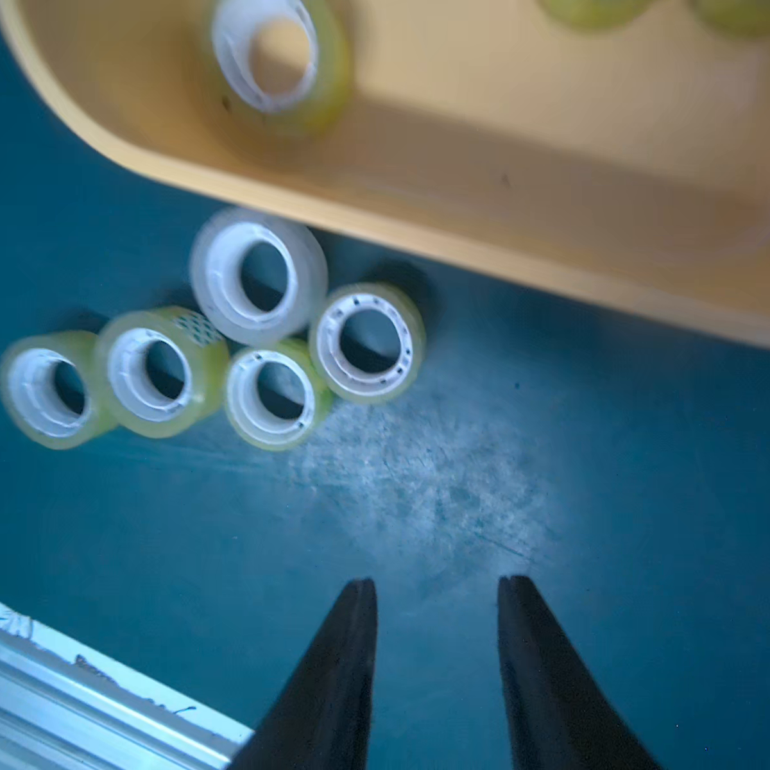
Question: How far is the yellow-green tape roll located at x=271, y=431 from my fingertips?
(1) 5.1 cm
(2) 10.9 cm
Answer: 2

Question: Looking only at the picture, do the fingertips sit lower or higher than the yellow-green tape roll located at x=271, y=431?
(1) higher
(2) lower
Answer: 2

